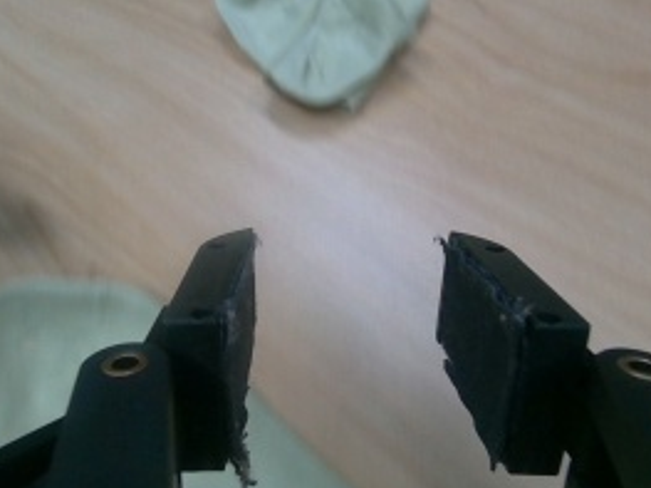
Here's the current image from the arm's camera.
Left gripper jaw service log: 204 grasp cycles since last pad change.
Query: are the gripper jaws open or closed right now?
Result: Open
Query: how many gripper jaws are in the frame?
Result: There are two gripper jaws.
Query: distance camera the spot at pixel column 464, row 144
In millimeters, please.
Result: ~231 millimetres
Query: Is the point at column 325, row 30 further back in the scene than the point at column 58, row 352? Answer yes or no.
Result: yes
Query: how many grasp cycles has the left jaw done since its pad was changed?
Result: 204 cycles
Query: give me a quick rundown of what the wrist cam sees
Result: Two dark gripper jaws with worn, frayed inner pads reach in over a light wood-grain surface. A pale green piece of fabric sits at the top of the view, and more pale green material is at the lower left, partly behind the left jaw.
